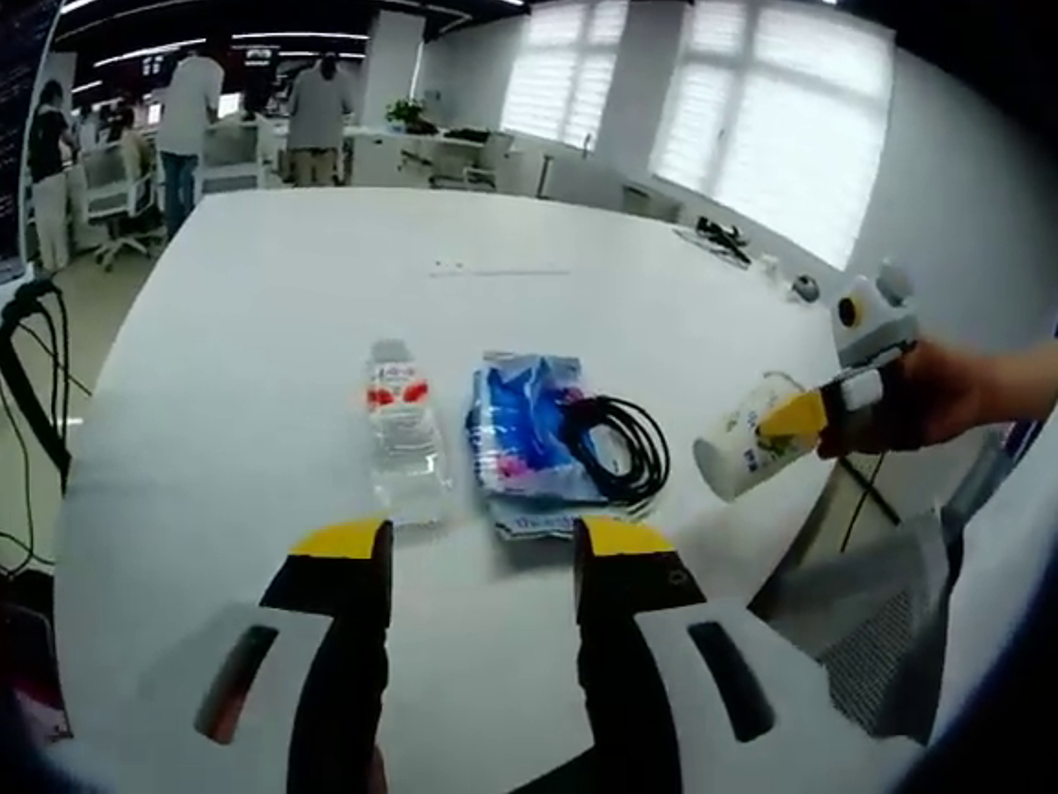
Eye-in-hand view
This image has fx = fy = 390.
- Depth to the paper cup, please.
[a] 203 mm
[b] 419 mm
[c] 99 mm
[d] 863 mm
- a
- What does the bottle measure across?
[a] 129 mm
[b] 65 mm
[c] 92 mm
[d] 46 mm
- d
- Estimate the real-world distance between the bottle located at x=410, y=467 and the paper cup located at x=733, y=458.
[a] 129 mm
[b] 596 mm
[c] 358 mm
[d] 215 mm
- d
